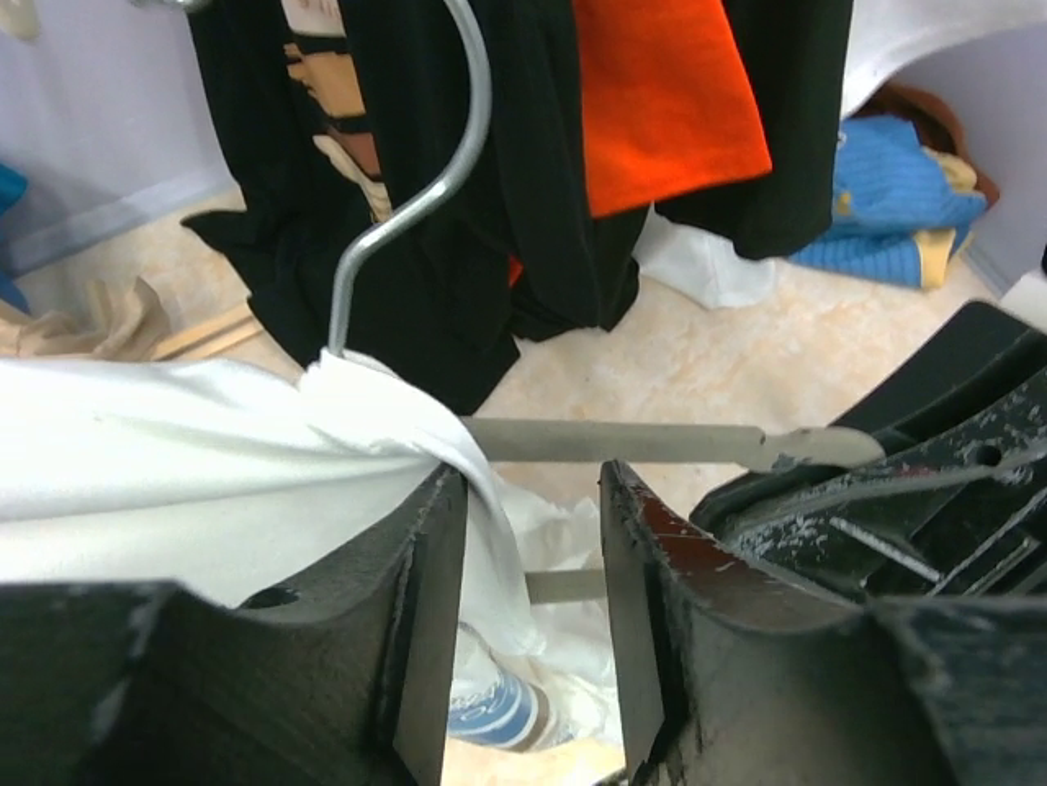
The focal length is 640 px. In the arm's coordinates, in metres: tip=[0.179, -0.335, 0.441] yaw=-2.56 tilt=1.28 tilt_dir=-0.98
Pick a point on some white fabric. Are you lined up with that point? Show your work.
White fabric: pixel (895, 33)
Spot straight below the gripper: (561, 619)
Error right in the image: about 0.192 m
Error up in the image: about 0.277 m
Image right, in the arm's axes = (cos(yaw), sin(yaw)) = (cos(-2.56), sin(-2.56)) = (-0.836, -0.549)
Image up, in the arm's axes = (-sin(yaw), cos(yaw)) = (0.549, -0.836)
Move = error right * image right + error up * image up = 0.192 * (-0.836, -0.549) + 0.277 * (0.549, -0.836) = (-0.008, -0.337) m
Goal = tip + move = (0.179, -0.335) + (-0.008, -0.337) = (0.171, -0.672) m
Distance to move = sqrt((-0.008)^2 + (-0.337)^2) = 0.337 m
Lined up (within 0.02 m)? 0.337 >= 0.02, so no
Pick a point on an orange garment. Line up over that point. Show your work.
Orange garment: pixel (671, 115)
Spot straight below the gripper: (561, 619)
Error right in the image: about 0.065 m
Error up in the image: about 0.224 m
Image right, in the arm's axes = (cos(yaw), sin(yaw)) = (cos(-2.56), sin(-2.56)) = (-0.836, -0.549)
Image up, in the arm's axes = (-sin(yaw), cos(yaw)) = (0.549, -0.836)
Move = error right * image right + error up * image up = 0.065 * (-0.836, -0.549) + 0.224 * (0.549, -0.836) = (0.069, -0.223) m
Goal = tip + move = (0.179, -0.335) + (0.069, -0.223) = (0.248, -0.558) m
Distance to move = sqrt(0.069^2 + (-0.223)^2) = 0.233 m
Already lined up (within 0.02 m)? 0.233 >= 0.02, so no
